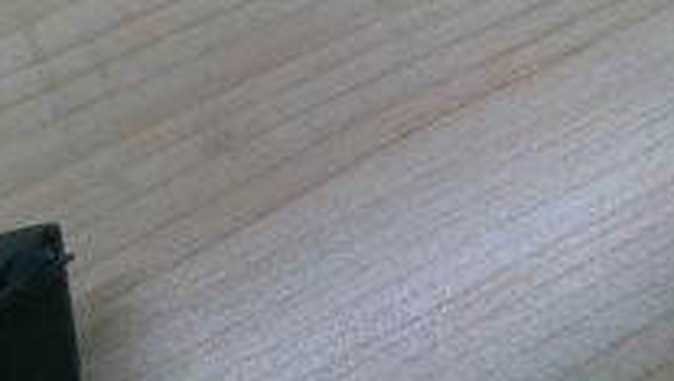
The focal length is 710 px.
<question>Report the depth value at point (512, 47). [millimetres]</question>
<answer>121</answer>
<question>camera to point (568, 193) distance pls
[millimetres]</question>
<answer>108</answer>
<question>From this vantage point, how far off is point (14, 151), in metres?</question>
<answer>0.114</answer>
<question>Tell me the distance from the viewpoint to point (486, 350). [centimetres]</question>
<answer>9.7</answer>
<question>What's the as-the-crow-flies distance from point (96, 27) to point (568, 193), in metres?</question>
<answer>0.084</answer>
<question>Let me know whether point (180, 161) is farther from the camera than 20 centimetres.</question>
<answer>No.</answer>
